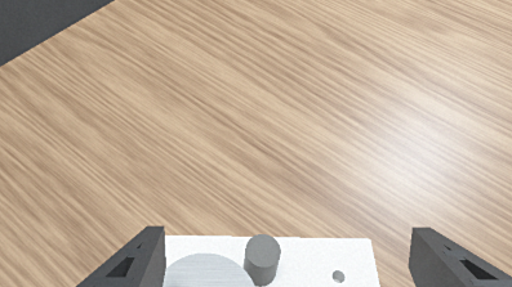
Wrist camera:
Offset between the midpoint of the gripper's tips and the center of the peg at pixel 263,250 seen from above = 2 cm
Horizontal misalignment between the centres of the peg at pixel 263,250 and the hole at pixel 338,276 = 3 cm
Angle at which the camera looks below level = 52°
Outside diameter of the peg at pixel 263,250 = 1 cm
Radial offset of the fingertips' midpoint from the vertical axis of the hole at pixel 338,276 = 3 cm
